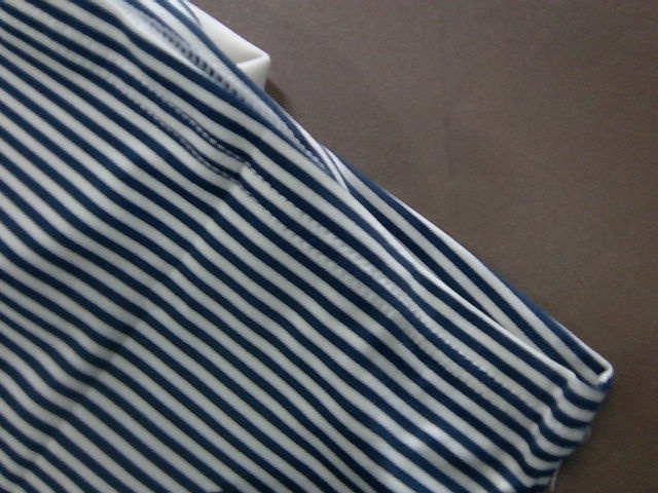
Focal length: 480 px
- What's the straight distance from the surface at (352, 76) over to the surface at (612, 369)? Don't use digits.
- Twelve centimetres.
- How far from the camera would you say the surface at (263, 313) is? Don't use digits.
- Fourteen centimetres.
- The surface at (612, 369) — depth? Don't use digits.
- Fourteen centimetres.
